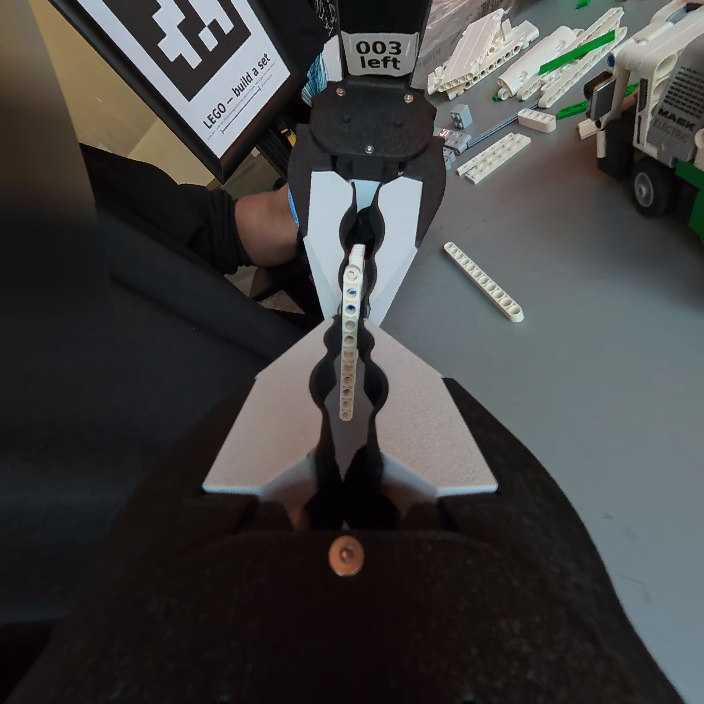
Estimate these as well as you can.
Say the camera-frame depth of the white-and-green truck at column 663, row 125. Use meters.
About 0.124 m

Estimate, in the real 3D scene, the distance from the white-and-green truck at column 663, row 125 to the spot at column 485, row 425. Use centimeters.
About 15.7 cm

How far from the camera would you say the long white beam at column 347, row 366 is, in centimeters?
About 15.0 cm

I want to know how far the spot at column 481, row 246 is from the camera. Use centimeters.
About 21.7 cm

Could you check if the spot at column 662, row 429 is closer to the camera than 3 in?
No

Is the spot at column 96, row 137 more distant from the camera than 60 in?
Yes

